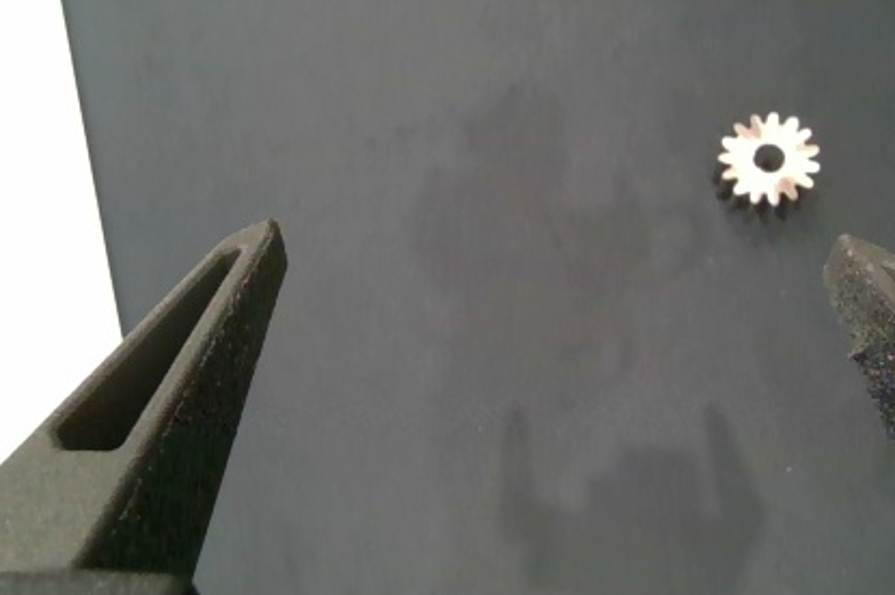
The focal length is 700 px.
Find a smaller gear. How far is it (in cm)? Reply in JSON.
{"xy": [768, 154], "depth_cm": 37.4}
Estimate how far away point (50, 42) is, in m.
0.501
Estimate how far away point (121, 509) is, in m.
0.071
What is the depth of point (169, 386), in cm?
8.5
